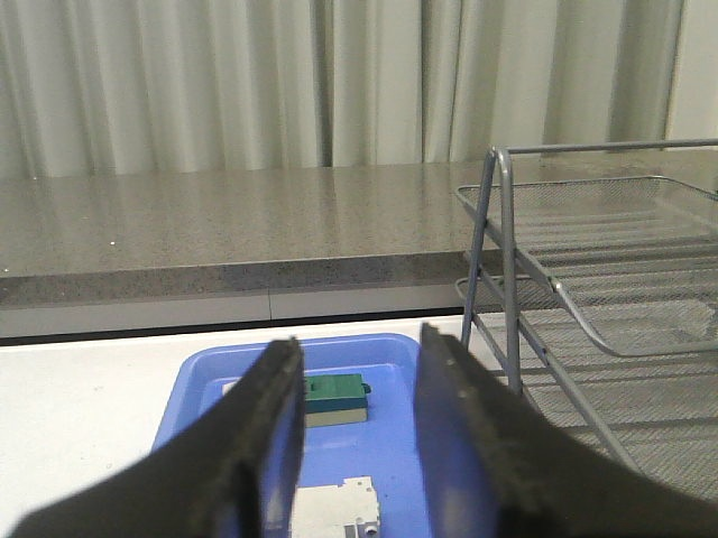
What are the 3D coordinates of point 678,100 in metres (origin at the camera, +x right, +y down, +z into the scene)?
(0.742, -0.336, 1.294)

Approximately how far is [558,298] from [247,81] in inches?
38.30

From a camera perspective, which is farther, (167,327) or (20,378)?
(167,327)

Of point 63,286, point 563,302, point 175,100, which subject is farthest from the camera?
point 175,100

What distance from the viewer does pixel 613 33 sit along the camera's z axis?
122.8 centimetres

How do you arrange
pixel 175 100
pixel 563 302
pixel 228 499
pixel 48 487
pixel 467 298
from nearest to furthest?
pixel 228 499 < pixel 563 302 < pixel 48 487 < pixel 467 298 < pixel 175 100

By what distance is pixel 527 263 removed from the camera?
0.425m

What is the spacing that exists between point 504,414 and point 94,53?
1290mm

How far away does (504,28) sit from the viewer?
4.092ft

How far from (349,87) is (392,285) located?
0.645 m

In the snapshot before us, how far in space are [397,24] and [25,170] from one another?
0.886 meters

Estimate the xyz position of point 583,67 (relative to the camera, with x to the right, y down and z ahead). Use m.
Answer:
(0.515, -0.406, 1.276)

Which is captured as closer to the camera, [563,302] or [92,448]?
[563,302]

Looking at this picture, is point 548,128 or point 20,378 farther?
point 548,128

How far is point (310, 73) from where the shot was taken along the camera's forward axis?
3.937ft

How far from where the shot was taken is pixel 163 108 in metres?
1.215

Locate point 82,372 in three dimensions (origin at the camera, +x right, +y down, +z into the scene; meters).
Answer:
(-0.318, 0.148, 0.636)

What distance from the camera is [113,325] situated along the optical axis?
0.714 m

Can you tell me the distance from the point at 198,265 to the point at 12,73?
0.809 m

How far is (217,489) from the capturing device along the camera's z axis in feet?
0.215

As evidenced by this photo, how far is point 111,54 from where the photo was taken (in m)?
1.161

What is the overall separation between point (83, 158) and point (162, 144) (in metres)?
0.179

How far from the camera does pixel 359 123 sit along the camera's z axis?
127.1cm
